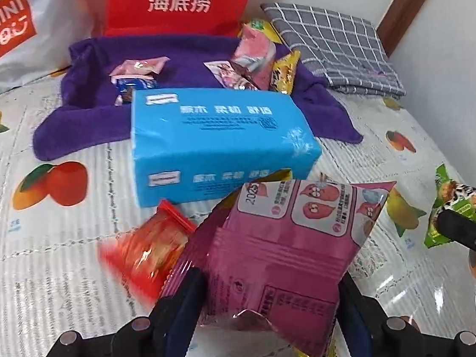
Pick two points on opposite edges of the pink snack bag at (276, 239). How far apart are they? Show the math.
True size ~ 4.9 cm
Endpoints: (227, 219), (346, 269)
Apparent size = sqrt((346 - 227)**2 + (269 - 219)**2) = 129 px
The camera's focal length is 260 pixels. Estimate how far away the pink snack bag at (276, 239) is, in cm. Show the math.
Distance from the camera = focal length * true size / apparent size = 260 * 4.9 / 129 = 9.9 cm
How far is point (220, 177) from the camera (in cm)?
20.0
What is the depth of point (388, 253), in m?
0.24
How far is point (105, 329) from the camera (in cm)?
13.3
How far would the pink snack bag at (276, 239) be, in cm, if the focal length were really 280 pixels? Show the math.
Distance from the camera = focal length * true size / apparent size = 280 * 4.9 / 129 = 10.6 cm
